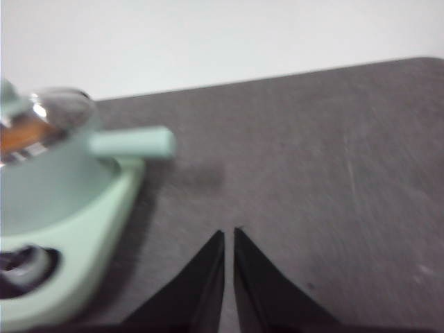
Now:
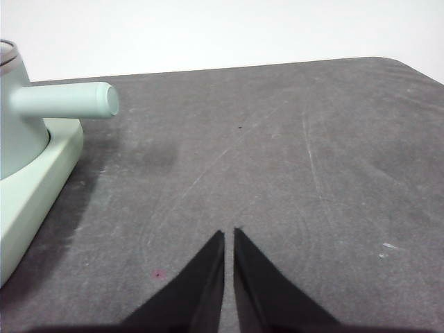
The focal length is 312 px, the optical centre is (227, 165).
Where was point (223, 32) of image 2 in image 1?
[264, 44]
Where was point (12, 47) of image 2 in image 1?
[86, 98]
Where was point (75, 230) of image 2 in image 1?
[142, 249]
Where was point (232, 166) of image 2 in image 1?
[274, 186]
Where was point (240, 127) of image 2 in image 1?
[282, 145]
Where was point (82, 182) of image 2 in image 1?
[144, 203]
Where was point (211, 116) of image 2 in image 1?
[254, 133]
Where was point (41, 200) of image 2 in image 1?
[116, 226]
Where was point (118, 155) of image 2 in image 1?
[173, 175]
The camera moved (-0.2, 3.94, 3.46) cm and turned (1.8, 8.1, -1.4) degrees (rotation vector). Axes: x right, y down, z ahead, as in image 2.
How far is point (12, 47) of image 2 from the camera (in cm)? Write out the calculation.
Match in image 1: (86, 98)
Lens distortion: small
With the camera's turn undone = (86, 98) rotated by (-1.8, -8.1, 1.4) degrees = (32, 99)
Shift in y = 99 - 47 = 52 px
Pixels from centre = 99 - 165 = -66 px
Depth = (focal length × move down - pixels from centre × move ahead) / shift = (312 × 3.94 - (-66) × 3.46) / 52 = (1229.28 - (-228.36)) / 52 = 1457.64 / 52 = 28.0 cm
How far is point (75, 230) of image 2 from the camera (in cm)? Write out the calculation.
Match in image 1: (142, 249)
Lens distortion: small
With the camera's turn undone = (142, 249) rotated by (-1.8, -8.1, 1.4) degrees = (89, 261)
Shift in y = 261 - 230 = 31 px
Pixels from centre = 261 - 165 = 96 px
Depth = (focal length × move down - pixels from centre × move ahead) / shift = (312 × 3.94 - 96 × 3.46) / 31 = (1229.28 - 332.16) / 31 = 897.12 / 31 = 28.9 cm
